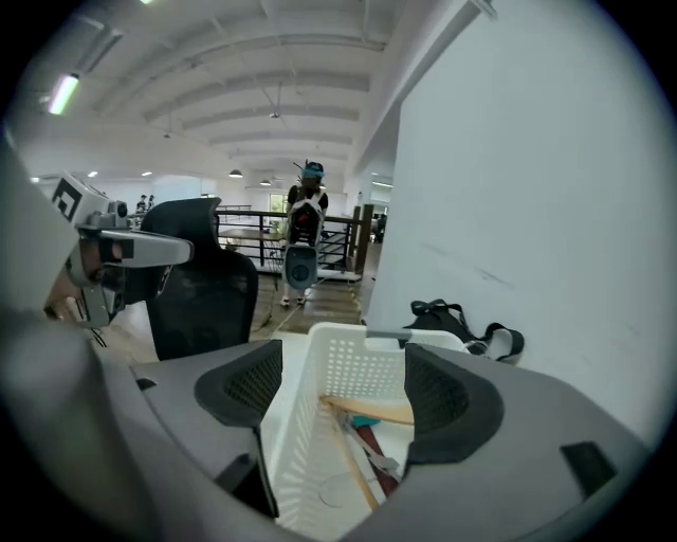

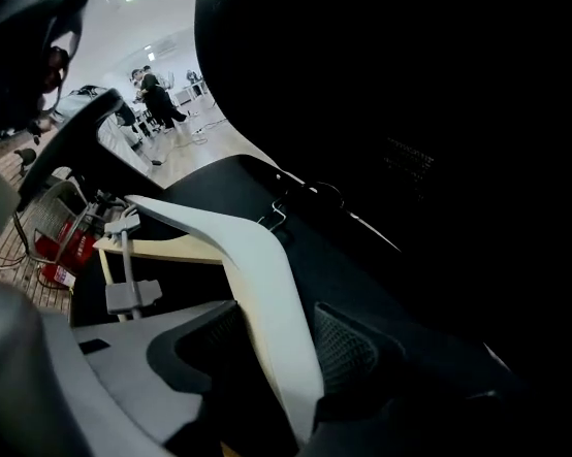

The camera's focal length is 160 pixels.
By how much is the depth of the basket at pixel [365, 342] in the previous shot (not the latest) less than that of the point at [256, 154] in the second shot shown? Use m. 0.841m
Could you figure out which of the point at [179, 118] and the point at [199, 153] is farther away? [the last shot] the point at [179, 118]
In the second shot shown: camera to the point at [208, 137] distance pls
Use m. about 1.556m
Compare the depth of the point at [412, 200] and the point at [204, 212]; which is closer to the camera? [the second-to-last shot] the point at [204, 212]
